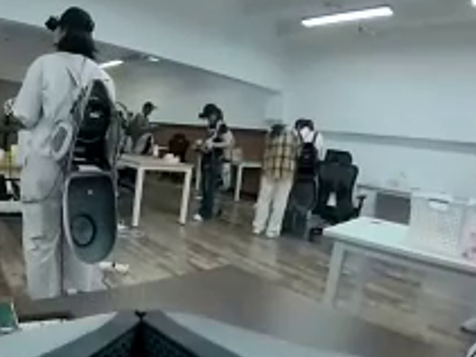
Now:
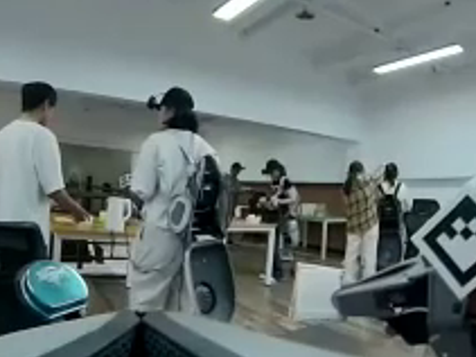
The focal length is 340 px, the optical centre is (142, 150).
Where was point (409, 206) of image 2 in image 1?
[323, 156]
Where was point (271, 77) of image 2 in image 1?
[200, 18]
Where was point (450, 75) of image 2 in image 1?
[375, 37]
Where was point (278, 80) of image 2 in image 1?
[207, 22]
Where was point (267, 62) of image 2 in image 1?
[197, 2]
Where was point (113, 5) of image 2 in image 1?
out of view
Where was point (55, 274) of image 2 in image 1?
out of view
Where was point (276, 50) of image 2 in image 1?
out of view
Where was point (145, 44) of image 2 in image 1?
out of view
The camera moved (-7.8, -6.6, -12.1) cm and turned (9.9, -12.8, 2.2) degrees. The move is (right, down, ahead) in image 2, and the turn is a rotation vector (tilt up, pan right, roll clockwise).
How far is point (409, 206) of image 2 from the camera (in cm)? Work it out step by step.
In image 1: (323, 156)
Lens distortion: too large to triangulate
Depth by eye ≈ 353.0 cm
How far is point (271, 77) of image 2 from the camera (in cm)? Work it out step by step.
In image 1: (200, 18)
Lens distortion: too large to triangulate
Depth by eye ≈ 491.3 cm
